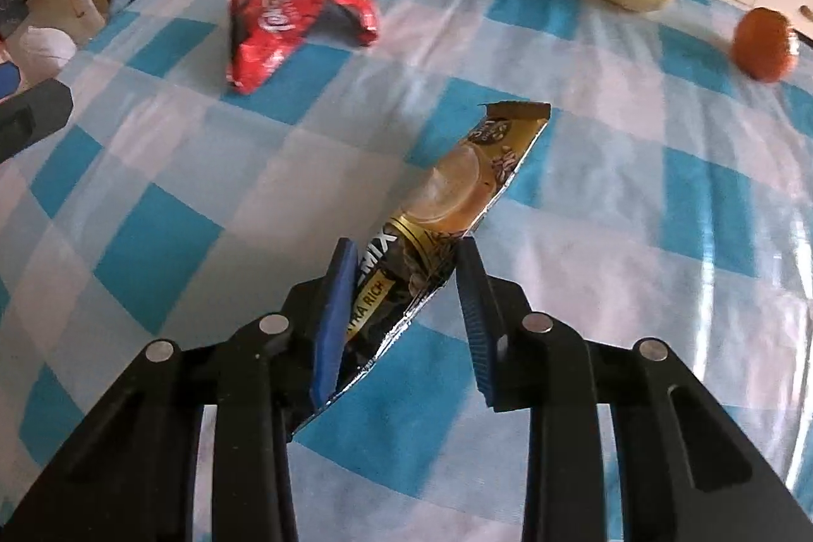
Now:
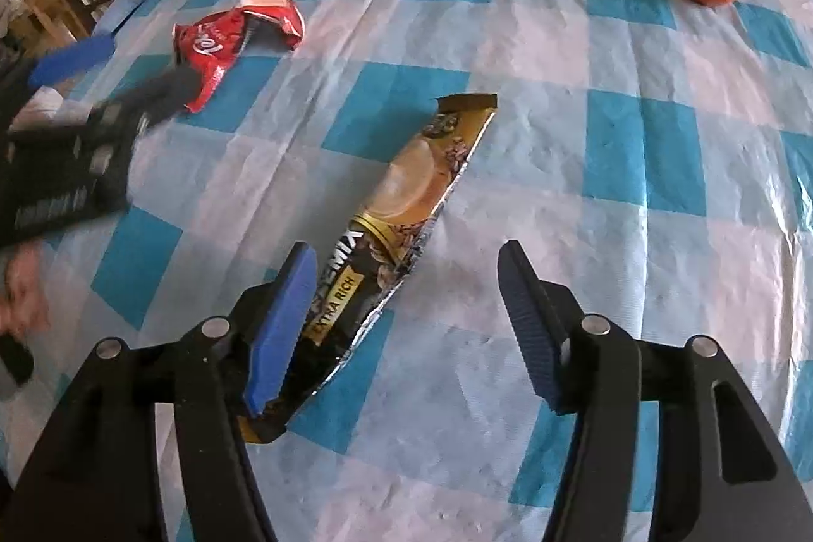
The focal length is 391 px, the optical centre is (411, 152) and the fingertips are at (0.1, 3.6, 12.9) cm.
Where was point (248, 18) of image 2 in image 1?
[328, 2]
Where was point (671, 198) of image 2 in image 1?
[730, 259]
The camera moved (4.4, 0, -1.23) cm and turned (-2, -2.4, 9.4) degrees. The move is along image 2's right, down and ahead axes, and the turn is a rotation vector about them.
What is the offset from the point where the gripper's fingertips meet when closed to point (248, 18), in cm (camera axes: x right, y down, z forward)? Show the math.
Match in image 1: (328, 2)
Lens distortion: too large to triangulate
Depth ~ 19.6 cm
Right of the camera ~ -9.2 cm
Down from the camera ~ -7.5 cm
From the fingertips = (right, down, depth) - fingertips = (-9.2, -7.5, 19.6) - (0.1, 3.6, 12.9) = (-9.3, -11.1, 6.7) cm
Would closing now pinch that exact spot? no
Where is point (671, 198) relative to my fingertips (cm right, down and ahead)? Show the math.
Match in image 1: (730, 259)
Lens distortion: too large to triangulate
Depth ~ 12.8 cm
Right of the camera ~ 10.2 cm
Down from the camera ~ 1.8 cm
From the fingertips = (right, down, depth) - fingertips = (10.2, 1.8, 12.8) - (0.1, 3.6, 12.9) = (10.1, -1.8, -0.1) cm
Would closing now pinch that exact spot? no
